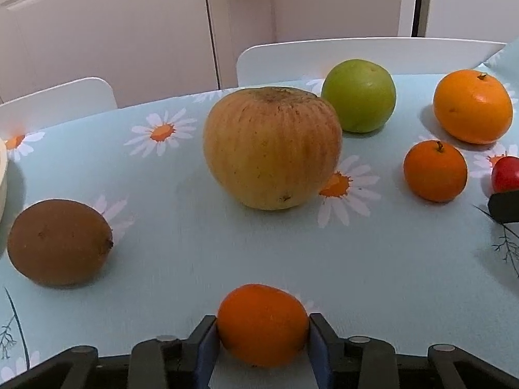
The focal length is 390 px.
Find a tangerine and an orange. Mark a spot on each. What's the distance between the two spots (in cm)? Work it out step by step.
Tangerine: at (434, 164), depth ≈ 19.8 cm
Orange: at (262, 323), depth ≈ 13.1 cm
Gap in the image plane ≈ 11.9 cm
Depth gap = 19.8 - 13.1 = 6.7 cm
Straight-line distance = √(gap in the image plane² + depth gap²) = √(11.9² + 6.7²) = 13.7 cm
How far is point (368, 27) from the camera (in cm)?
42.1
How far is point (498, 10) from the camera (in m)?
0.329
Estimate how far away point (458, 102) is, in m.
0.225
